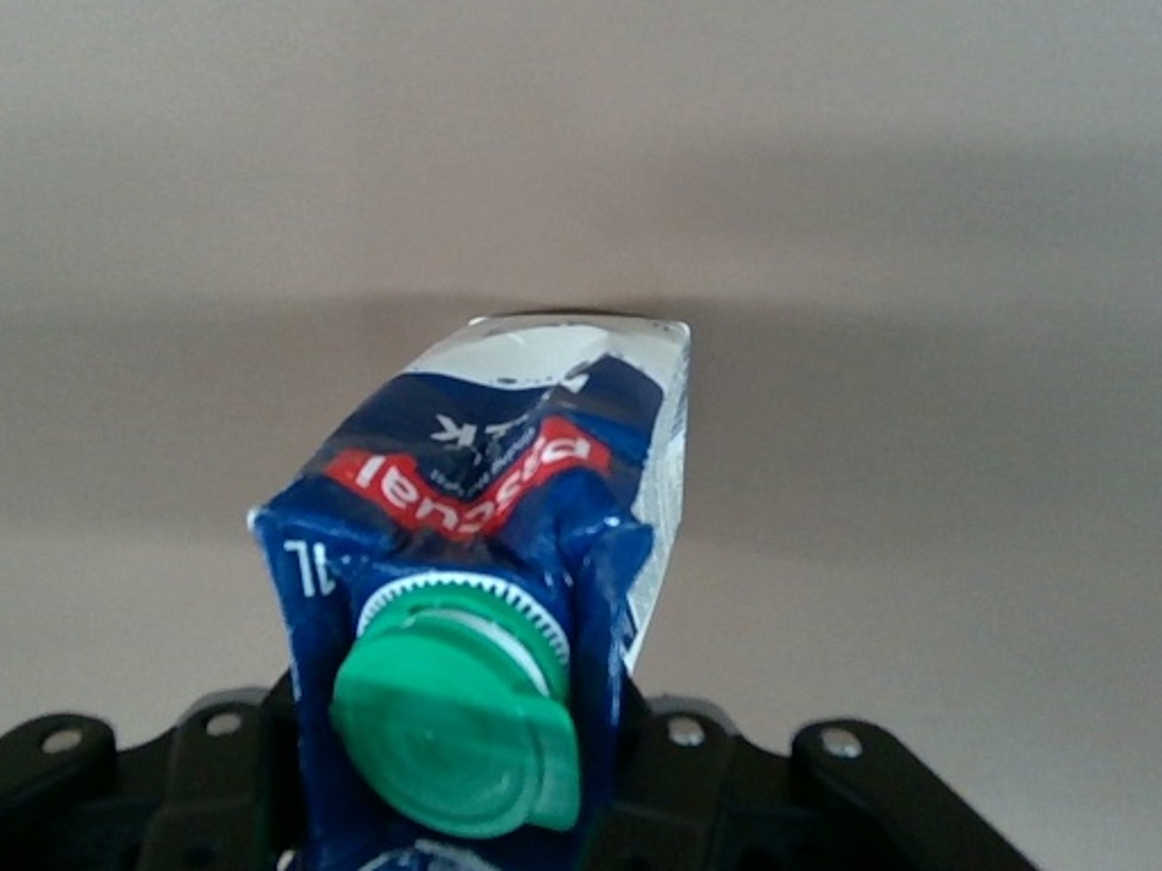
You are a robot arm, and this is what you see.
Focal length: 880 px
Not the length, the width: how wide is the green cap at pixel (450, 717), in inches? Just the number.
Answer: 1.2
